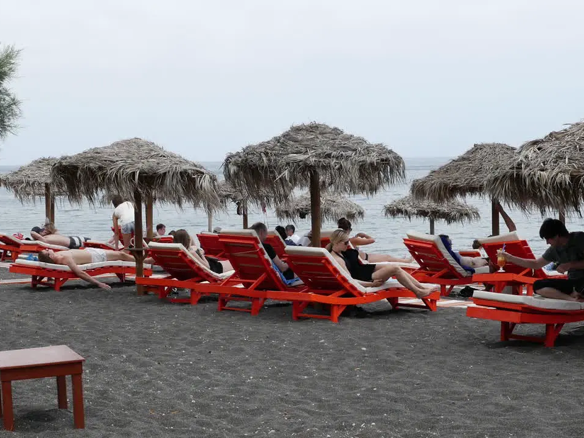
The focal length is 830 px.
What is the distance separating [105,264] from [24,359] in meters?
6.82

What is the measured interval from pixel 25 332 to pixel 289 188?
3.50 m

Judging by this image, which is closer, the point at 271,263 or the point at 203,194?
the point at 271,263

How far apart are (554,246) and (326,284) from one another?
2223 millimetres

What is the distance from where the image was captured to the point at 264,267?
27.6 ft

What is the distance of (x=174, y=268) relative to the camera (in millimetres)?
9495

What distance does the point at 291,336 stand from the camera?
7.21 metres

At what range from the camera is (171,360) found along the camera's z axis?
6.15 metres

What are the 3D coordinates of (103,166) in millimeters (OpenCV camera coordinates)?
(-2283, -631, 9961)

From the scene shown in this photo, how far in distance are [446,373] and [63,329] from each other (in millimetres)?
3696

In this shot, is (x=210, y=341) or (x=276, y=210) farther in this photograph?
(x=276, y=210)

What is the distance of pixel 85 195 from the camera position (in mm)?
10608

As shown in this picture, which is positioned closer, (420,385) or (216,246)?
(420,385)

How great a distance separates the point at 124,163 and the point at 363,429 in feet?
20.9

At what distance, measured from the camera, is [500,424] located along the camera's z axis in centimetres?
433

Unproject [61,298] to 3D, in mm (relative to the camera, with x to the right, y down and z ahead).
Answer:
(-2777, 958, 9884)

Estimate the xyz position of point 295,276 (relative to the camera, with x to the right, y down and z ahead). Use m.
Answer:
(0.04, 0.62, 8.94)

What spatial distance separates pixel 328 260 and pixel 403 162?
90.7 inches

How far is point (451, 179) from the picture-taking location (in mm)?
12291

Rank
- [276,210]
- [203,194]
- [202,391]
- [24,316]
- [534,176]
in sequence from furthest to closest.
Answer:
[276,210] → [203,194] → [24,316] → [534,176] → [202,391]

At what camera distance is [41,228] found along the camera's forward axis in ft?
59.1

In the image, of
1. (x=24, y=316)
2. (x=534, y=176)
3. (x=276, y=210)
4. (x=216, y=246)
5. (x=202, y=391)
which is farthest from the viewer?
(x=276, y=210)

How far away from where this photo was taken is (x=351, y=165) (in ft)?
29.4
